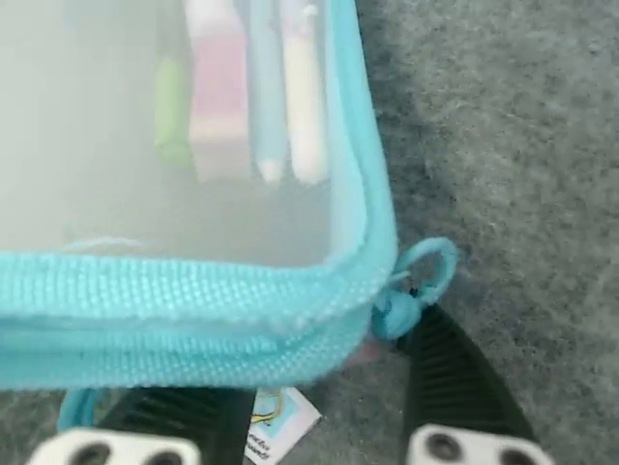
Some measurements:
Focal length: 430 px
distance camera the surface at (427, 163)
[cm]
17 cm

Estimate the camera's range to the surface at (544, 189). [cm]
16 cm

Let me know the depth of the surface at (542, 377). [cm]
14 cm

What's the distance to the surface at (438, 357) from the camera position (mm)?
100 mm

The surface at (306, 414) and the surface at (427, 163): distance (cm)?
10 cm

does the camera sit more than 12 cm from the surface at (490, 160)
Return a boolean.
True

